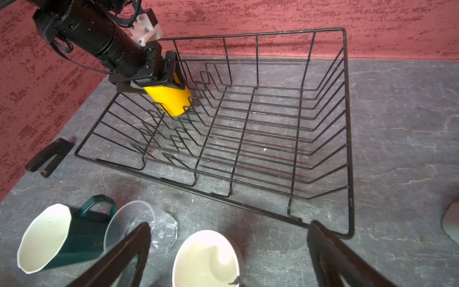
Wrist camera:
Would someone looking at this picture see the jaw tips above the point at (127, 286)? Yes.
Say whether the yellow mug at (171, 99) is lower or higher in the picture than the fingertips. In the picture, the yellow mug at (171, 99) appears higher than the fingertips.
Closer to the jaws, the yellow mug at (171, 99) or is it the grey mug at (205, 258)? Should be the grey mug.
